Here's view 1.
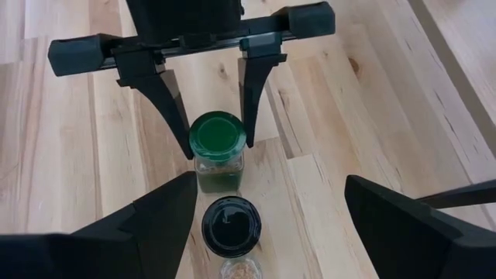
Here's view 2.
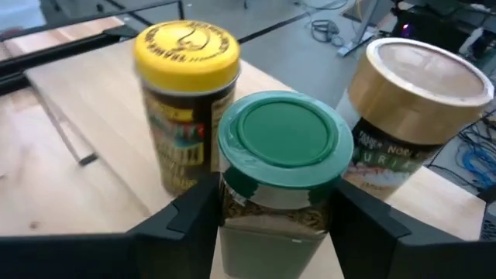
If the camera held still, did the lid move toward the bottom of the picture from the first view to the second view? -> no
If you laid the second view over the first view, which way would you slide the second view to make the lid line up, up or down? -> down
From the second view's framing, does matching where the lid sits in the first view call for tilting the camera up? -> yes
